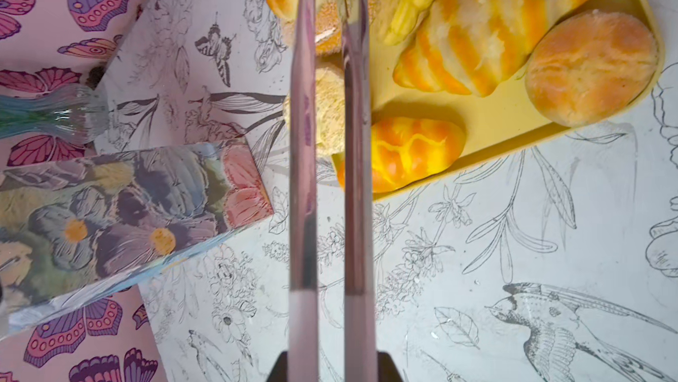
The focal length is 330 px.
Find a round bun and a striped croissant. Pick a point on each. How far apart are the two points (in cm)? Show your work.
Round bun: at (592, 61), depth ≈ 20.3 cm
Striped croissant: at (494, 14), depth ≈ 22.6 cm
Offset across the image ≈ 6.2 cm
Depth offset = 22.6 − 20.3 = 2.3 cm
Distance = √(offset across the image² + depth offset²) = √(6.2² + 2.3²) = 6.6 cm
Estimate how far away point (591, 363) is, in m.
0.27
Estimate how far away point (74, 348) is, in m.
0.73
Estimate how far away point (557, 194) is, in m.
0.26
